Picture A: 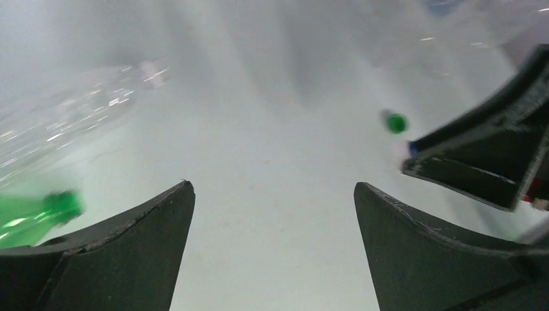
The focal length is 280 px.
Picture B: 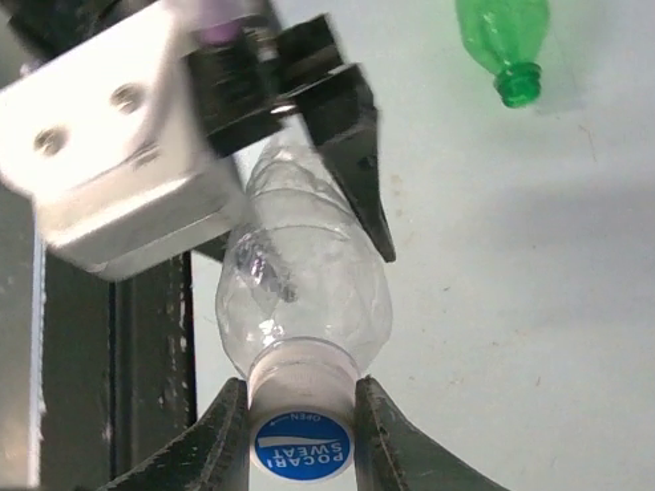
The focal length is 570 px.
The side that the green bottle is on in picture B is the right.
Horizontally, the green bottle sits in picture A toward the left.
